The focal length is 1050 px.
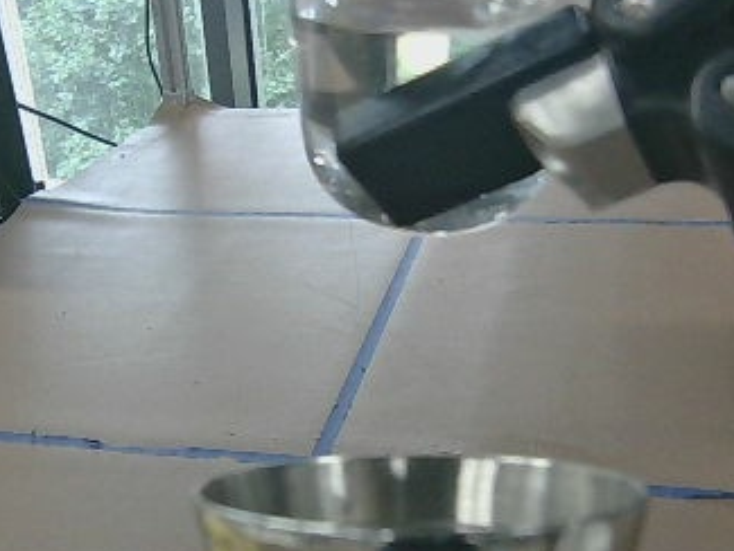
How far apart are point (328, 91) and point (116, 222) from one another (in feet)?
2.800

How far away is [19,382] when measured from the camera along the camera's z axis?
688mm

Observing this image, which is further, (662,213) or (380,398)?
(662,213)

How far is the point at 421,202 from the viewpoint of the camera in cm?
15.2

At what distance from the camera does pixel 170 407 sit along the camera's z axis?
651 mm

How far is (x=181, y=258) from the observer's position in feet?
2.896

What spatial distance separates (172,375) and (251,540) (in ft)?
1.769

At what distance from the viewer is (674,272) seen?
0.808 m

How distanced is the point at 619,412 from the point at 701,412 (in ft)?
0.151

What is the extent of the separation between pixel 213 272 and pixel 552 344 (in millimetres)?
293

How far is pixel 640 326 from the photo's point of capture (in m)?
0.725

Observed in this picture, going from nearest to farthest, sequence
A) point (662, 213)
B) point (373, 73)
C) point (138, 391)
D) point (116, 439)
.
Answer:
point (373, 73) → point (116, 439) → point (138, 391) → point (662, 213)

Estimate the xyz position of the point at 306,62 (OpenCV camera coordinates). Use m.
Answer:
(-0.009, -0.032, 0.158)

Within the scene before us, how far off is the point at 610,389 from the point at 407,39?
1.742 ft

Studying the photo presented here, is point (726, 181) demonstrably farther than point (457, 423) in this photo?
No

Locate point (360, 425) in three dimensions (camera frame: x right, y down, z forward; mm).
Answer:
(-4, 89, 621)

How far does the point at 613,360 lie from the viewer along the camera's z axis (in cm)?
68.2

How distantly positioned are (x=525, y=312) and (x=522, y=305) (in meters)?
0.013

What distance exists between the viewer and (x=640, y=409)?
623 millimetres

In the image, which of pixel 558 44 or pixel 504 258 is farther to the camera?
pixel 504 258

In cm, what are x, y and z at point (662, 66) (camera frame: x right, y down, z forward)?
(3.5, -2.5, 12.8)

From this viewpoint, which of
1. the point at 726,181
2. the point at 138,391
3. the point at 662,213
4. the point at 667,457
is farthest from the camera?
the point at 662,213

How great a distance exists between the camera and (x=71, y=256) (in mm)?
900
